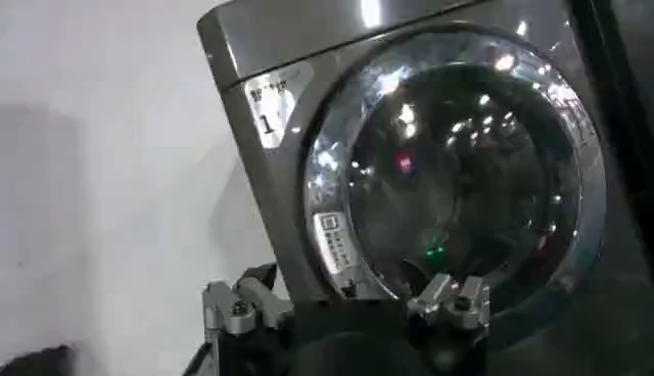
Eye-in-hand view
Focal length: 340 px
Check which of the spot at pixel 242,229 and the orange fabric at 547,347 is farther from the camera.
I can't spot any orange fabric.

